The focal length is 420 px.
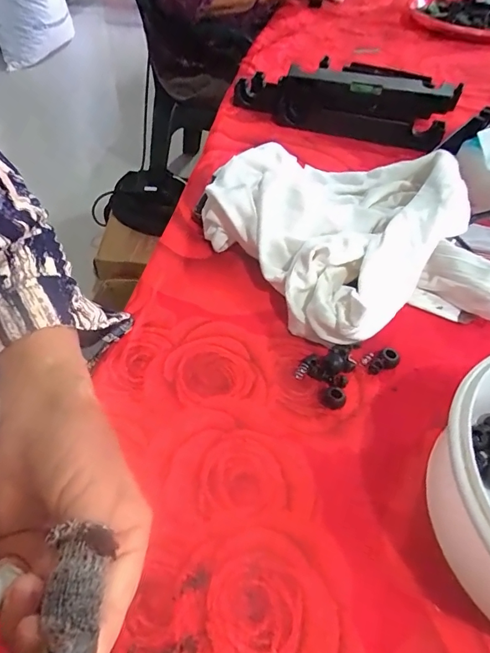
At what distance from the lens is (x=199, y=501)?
0.848 feet

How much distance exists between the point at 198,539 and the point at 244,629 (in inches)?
1.90

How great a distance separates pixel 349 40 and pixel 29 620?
86.6 cm

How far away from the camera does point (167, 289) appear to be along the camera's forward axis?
35.9 centimetres

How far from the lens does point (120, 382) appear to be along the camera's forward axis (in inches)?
11.88

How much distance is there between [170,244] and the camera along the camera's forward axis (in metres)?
0.39

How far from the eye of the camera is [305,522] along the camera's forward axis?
10.15 inches

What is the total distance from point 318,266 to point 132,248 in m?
0.59

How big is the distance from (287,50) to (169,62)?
274 millimetres

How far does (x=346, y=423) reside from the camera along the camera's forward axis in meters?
0.30

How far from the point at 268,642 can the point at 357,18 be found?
0.93 m

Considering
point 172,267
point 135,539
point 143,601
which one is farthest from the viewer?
point 172,267

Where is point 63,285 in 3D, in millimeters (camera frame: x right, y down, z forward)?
(-125, -28, 282)

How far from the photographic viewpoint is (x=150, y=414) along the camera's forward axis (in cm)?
28.8

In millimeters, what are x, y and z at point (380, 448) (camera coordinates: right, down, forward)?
(87, 79, 285)

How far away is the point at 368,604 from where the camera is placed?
0.23 m

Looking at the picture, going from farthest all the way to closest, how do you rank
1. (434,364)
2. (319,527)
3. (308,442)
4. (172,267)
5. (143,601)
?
1. (172,267)
2. (434,364)
3. (308,442)
4. (319,527)
5. (143,601)

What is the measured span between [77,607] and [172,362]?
0.17m

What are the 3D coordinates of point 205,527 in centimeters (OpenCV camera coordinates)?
(-2.4, 11.7, 25.1)

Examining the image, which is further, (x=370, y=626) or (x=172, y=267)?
(x=172, y=267)

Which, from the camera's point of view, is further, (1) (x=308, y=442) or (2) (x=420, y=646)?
(1) (x=308, y=442)

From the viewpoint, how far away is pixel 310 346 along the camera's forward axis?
335 mm

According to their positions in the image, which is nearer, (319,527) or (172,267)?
(319,527)
